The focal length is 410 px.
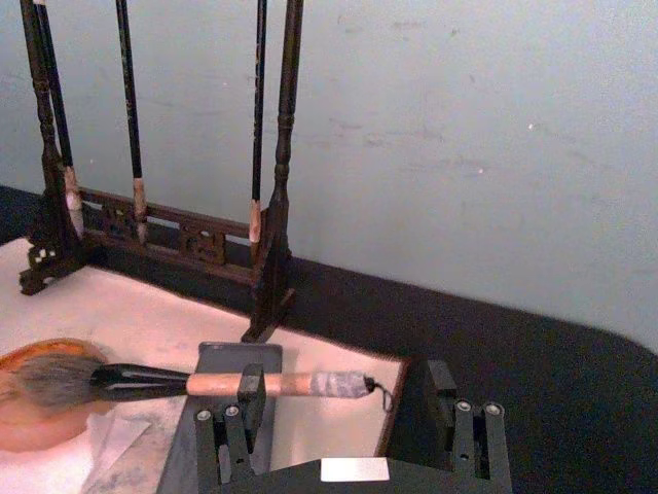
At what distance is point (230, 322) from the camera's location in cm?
41.0

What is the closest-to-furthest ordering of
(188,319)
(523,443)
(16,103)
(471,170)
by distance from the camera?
(523,443) < (188,319) < (471,170) < (16,103)

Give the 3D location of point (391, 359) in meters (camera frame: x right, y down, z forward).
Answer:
(0.060, 0.104, 0.375)

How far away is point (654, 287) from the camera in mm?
429

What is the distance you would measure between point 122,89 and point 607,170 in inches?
23.45

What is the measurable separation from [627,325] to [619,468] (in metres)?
0.214

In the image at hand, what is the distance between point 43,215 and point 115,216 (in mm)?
78

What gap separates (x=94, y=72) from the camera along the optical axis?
0.553 meters

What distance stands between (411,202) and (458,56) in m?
0.161

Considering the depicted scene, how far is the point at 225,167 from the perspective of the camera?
0.545 metres

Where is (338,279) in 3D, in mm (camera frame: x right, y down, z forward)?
(15, 40, 513)

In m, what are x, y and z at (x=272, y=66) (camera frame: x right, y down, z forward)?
(-0.063, -0.211, 0.471)

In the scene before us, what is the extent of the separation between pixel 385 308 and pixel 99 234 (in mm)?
322

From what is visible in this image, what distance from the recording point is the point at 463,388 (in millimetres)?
358

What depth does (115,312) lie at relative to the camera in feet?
1.350

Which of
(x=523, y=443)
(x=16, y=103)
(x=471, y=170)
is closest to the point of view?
(x=523, y=443)

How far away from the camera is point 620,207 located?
41.1cm

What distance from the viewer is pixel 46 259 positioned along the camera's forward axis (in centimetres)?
43.6

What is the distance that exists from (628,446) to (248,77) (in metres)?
0.518

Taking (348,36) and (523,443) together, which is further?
(348,36)

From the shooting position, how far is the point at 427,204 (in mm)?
475

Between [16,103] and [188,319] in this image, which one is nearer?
[188,319]

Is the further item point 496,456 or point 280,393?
point 280,393
